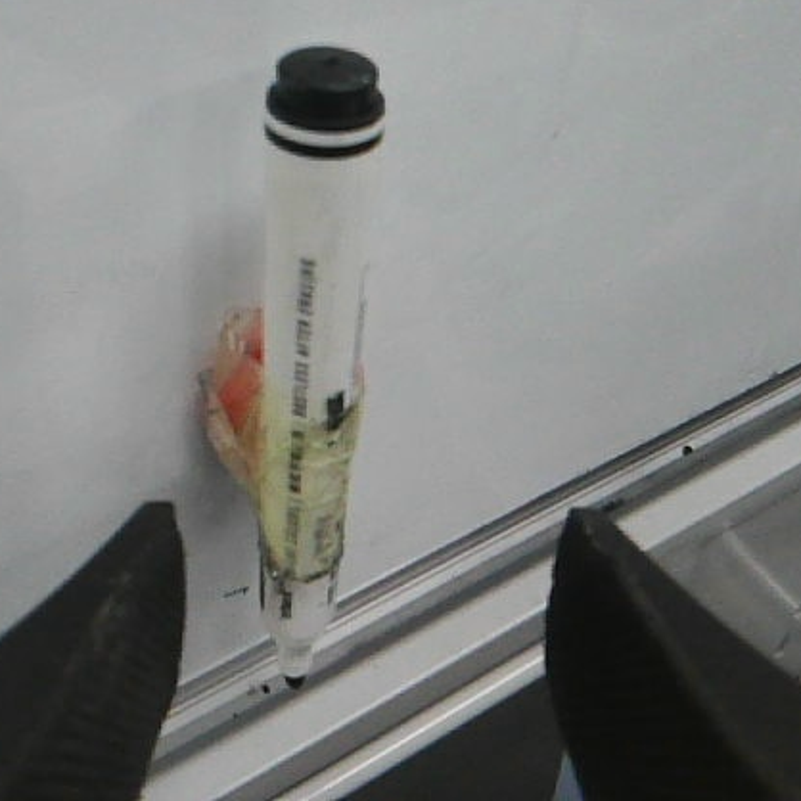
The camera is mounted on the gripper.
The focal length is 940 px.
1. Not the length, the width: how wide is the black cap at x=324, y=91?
1.3 centimetres
